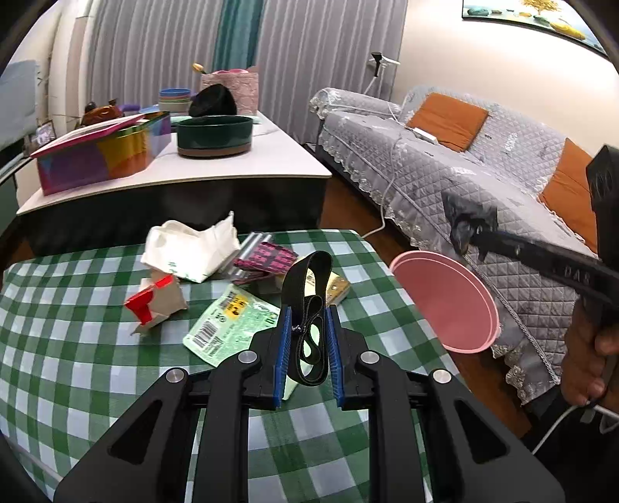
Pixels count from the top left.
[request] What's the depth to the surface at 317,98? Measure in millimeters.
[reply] 1497 mm
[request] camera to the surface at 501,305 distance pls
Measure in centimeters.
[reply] 50.2 cm
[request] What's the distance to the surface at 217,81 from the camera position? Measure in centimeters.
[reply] 60.8 cm
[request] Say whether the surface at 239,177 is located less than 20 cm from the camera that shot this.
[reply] No
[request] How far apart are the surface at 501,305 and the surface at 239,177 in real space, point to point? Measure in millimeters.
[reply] 718 mm
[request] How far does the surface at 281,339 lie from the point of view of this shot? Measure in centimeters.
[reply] 9.1 cm
